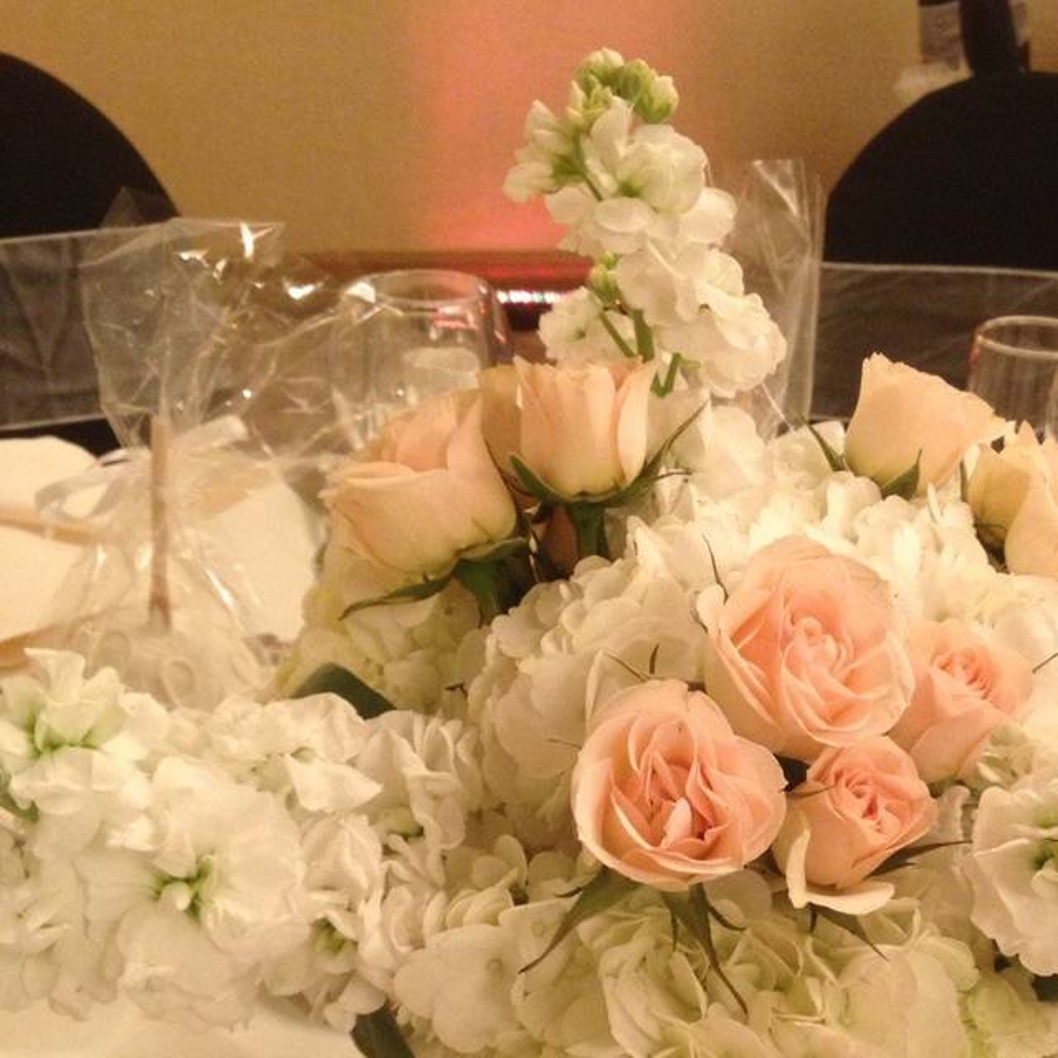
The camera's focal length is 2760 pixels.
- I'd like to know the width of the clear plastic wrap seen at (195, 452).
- 20 cm
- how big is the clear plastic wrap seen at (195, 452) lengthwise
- 31 cm
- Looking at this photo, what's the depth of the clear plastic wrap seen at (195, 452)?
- 177 cm
